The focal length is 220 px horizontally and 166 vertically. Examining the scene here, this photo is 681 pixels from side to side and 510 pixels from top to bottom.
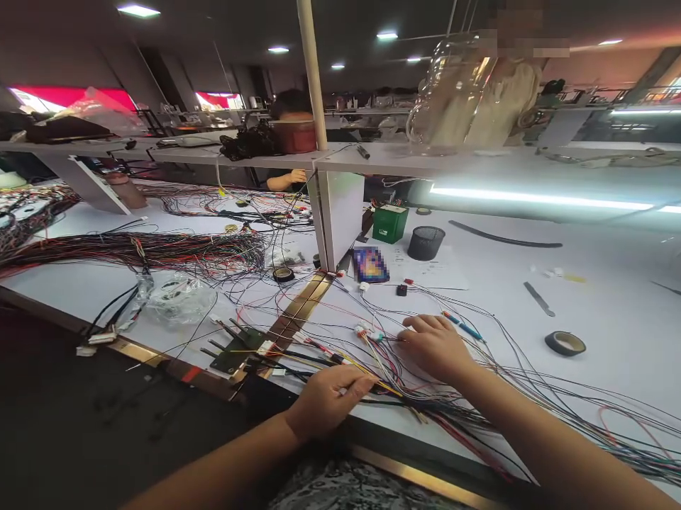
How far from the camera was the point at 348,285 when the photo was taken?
551 millimetres

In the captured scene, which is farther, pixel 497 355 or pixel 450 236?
pixel 450 236

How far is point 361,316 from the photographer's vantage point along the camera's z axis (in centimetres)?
48.1

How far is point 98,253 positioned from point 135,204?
47.1cm

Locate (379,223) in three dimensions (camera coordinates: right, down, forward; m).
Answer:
(0.121, -0.128, 0.691)

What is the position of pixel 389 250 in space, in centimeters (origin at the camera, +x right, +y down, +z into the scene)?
(14.9, -1.9, 67.8)

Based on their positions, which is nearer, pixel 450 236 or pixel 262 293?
pixel 262 293

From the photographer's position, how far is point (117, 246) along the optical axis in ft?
2.37

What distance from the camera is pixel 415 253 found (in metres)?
0.63

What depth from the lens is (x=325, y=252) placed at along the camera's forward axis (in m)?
0.55

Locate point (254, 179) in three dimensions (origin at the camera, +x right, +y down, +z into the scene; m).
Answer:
(-1.069, -1.243, 2.770)

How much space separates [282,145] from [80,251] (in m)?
0.81

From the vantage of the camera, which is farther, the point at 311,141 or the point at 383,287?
the point at 383,287

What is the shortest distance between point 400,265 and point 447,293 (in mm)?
151

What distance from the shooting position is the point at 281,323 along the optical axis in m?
0.48

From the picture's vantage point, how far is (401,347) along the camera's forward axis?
404mm

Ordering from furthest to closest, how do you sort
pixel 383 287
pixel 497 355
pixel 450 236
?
1. pixel 450 236
2. pixel 383 287
3. pixel 497 355

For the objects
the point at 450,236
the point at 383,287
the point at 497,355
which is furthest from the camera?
the point at 450,236

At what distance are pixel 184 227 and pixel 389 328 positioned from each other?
874mm

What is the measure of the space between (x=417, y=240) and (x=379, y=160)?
0.32 m

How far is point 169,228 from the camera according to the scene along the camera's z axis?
2.806 ft

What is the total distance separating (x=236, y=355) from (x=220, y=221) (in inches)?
26.58

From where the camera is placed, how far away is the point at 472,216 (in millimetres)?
849
